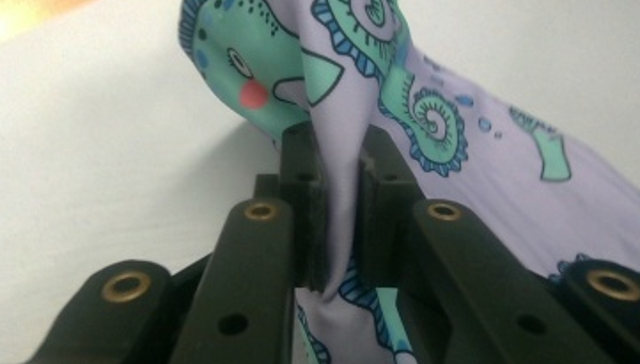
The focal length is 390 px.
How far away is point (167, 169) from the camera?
0.152 meters

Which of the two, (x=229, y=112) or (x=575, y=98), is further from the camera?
(x=575, y=98)

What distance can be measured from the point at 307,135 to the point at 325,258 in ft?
0.110

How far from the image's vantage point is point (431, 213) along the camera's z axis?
0.263ft

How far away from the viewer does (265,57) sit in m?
0.106

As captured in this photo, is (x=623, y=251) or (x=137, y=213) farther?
(x=623, y=251)

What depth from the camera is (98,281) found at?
6.3cm

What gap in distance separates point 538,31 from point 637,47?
7.4 centimetres

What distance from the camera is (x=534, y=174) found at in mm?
187

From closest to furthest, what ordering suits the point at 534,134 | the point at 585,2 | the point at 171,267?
the point at 171,267, the point at 534,134, the point at 585,2

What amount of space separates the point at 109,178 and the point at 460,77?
0.178 meters

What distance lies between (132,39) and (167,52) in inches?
0.72

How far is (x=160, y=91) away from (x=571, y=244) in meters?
0.195

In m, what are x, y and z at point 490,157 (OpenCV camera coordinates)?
(0.080, -0.012, 0.185)

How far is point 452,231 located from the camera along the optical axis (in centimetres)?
7.5

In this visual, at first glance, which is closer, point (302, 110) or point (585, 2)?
point (302, 110)

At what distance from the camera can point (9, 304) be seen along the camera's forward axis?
11.7 cm

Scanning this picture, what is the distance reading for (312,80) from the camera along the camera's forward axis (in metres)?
0.096

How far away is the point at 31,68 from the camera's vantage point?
0.533ft

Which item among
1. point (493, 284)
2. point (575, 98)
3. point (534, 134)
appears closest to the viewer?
point (493, 284)

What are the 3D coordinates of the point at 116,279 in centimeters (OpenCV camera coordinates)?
(-3.5, 1.7, 6.3)

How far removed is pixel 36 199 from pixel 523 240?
19.5 centimetres

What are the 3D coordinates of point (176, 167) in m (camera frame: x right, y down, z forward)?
(-0.058, -0.006, 0.153)
